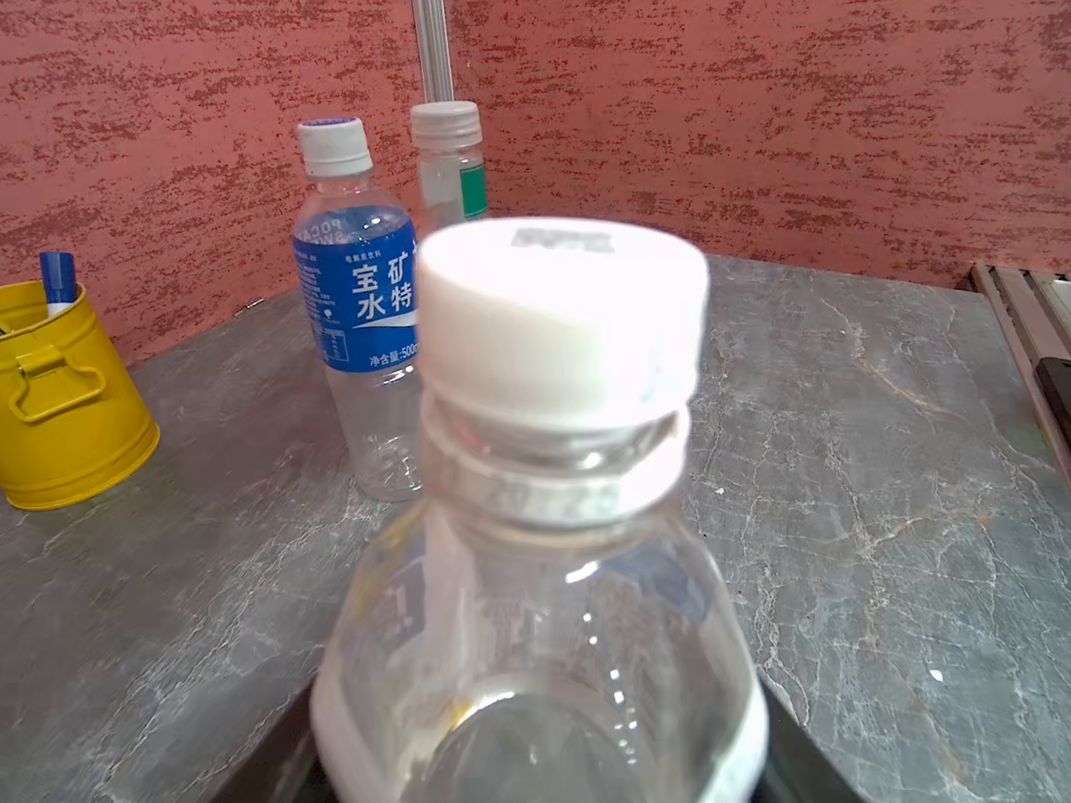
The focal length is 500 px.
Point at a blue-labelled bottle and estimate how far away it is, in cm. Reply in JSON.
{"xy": [353, 236], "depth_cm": 24.1}
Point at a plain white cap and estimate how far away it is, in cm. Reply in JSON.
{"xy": [334, 138], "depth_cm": 23.0}
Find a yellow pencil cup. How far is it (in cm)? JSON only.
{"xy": [34, 393], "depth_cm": 29.6}
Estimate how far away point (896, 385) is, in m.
0.402
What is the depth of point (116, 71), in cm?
44.2
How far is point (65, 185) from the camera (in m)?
0.429
